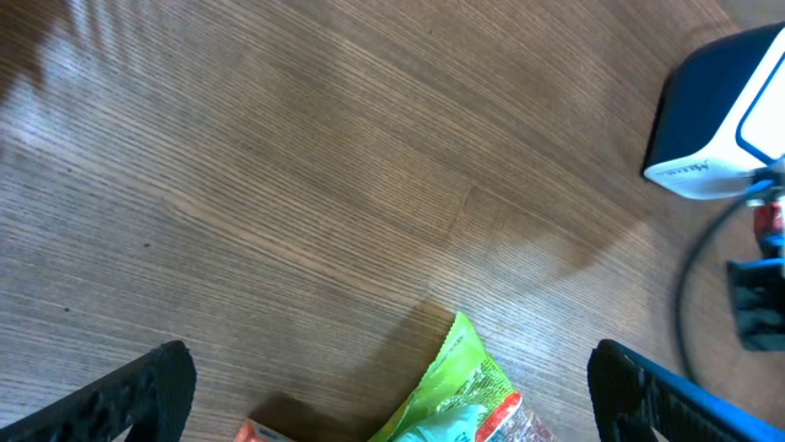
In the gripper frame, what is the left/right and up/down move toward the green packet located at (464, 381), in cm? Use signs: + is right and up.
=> [4.8, -13.8]
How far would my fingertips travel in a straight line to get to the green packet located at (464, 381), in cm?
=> 18.9
